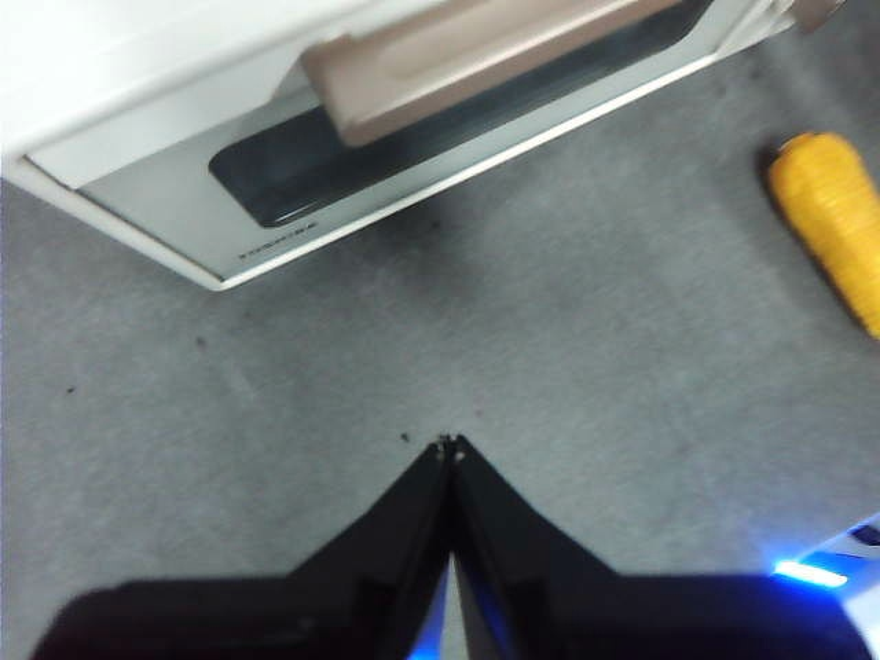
Prompt: Suppose wrapping paper unrolled sideways across the frame reached the corn at [831, 227] first and the handle at [481, 62] second. Which edge, left or right, did it start at?
Response: Right.

Prompt: If I want to set a napkin beside the handle at [481, 62] on the side facing the corn at [831, 227], which side of the handle at [481, 62] is that in the image, left or right?
Response: Right.

Prompt: If the camera were focused on the handle at [481, 62], would switching to the door lettering at [279, 239] mean focusing nearer?
Response: No.

Prompt: Should the camera swing left or right to bring the door lettering at [279, 239] toward the centre of the view?
Response: Left.

Prompt: In a depth map from this camera where larger values mean farther, would the corn at [831, 227] have a smaller value than the handle at [481, 62]?
Response: No.

